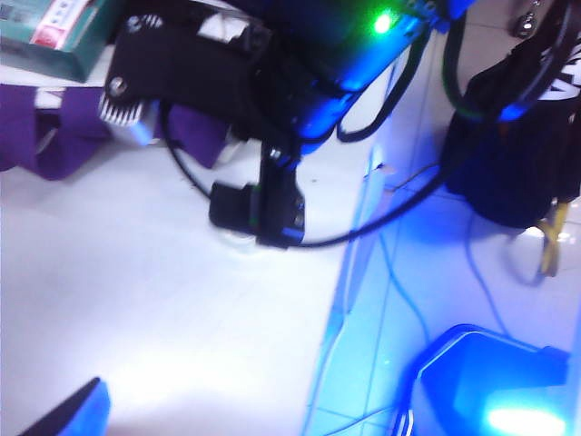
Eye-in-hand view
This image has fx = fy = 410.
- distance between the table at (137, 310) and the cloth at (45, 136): 16.8 centimetres.
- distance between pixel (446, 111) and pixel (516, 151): 37.3 centimetres.
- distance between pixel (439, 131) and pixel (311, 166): 95.4 centimetres.
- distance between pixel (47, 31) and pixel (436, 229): 99.7 centimetres.
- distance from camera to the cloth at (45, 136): 35.4 centimetres.
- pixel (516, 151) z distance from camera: 90.3 centimetres.
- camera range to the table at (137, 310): 34.1 centimetres.
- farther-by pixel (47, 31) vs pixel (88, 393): 22.5 centimetres.
